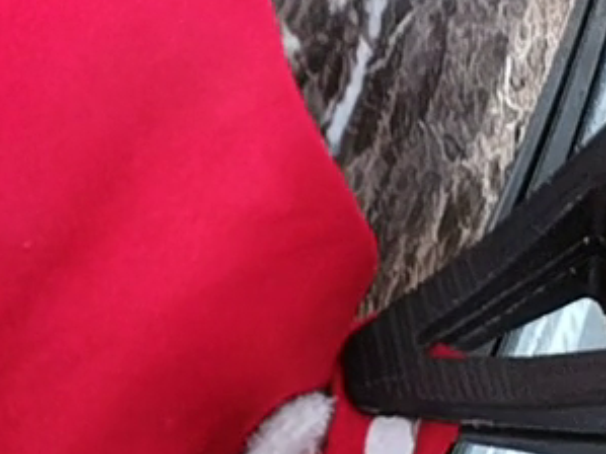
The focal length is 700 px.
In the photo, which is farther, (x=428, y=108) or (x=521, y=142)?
(x=521, y=142)

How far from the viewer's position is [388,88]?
15.1 centimetres

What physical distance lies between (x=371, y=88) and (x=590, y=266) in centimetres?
6.1

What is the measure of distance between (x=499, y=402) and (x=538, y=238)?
0.033 metres

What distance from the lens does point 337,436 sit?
4.68 inches

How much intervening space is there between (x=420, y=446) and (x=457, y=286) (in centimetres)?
3.1

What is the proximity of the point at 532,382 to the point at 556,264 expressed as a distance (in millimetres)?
33

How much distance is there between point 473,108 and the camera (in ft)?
0.618

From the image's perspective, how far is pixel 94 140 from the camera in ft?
0.284

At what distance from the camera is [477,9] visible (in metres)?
0.183

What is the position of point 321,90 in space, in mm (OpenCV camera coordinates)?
(4, -26, 132)

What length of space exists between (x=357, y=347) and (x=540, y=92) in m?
0.141

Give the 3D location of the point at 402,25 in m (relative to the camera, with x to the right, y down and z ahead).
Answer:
(0.023, -0.046, 0.153)

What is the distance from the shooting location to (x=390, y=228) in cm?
15.9

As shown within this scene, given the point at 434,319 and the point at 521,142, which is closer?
the point at 434,319

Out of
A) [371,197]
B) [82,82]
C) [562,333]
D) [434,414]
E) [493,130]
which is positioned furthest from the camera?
[562,333]

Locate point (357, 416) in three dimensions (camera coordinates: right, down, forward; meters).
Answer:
(0.010, 0.034, 0.123)

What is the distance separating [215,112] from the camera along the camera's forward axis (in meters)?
0.101

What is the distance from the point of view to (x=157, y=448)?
0.101 m

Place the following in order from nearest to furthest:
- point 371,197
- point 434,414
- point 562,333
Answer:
point 434,414 < point 371,197 < point 562,333

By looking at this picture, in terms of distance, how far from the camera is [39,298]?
0.083 m

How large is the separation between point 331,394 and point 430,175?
0.223 feet

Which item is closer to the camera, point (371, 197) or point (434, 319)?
point (434, 319)
